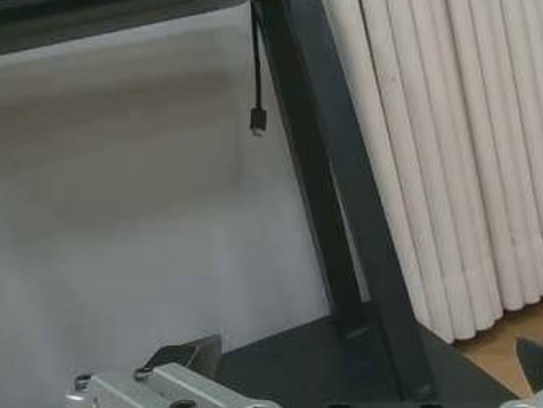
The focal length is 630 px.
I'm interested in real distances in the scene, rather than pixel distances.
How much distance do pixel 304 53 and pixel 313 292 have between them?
0.469m

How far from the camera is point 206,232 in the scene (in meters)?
0.966

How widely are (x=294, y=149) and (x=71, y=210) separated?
32.8cm

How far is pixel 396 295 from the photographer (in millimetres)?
688

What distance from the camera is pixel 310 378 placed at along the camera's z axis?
2.670 feet

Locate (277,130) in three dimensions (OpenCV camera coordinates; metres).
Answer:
(0.010, -0.113, 0.972)

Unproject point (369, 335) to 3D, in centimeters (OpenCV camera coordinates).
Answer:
(14.0, 18.7, 88.0)

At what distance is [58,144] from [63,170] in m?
0.036

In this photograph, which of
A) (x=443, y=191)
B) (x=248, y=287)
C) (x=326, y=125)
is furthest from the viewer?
(x=248, y=287)

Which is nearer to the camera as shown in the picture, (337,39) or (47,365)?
(337,39)

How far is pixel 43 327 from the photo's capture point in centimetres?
92.2

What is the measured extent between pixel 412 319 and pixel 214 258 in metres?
0.378

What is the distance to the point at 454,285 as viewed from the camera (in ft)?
2.949

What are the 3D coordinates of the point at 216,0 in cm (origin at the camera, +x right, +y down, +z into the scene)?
(-6.5, -24.2, 75.6)

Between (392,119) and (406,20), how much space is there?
0.446ft

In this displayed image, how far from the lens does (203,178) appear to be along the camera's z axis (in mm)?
952

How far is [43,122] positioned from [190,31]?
23.8 centimetres

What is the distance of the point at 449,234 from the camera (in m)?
0.890

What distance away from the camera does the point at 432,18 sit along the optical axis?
2.793 feet

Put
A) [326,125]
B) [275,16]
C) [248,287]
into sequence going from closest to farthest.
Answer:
[326,125]
[275,16]
[248,287]

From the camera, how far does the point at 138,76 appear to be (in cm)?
90.4

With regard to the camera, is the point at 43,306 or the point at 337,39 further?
the point at 43,306

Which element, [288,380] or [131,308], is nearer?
[288,380]
